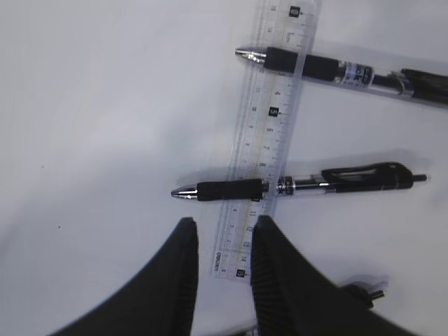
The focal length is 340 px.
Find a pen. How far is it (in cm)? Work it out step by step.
Pixel: (385, 175)
Opposite edges: (171, 193), (412, 174)
Size in the image = √((412 − 171)² + (193 − 174)²) = 242 px
Physical size ≈ 14.0 cm
Depth = focal length × physical size / size in the image = 340 × 14.0 / 242 = 19.7 cm
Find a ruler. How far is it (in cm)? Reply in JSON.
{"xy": [285, 26], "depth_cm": 18.6}
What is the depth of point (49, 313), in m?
0.238
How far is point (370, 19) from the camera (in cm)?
18.5
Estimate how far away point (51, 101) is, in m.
0.201
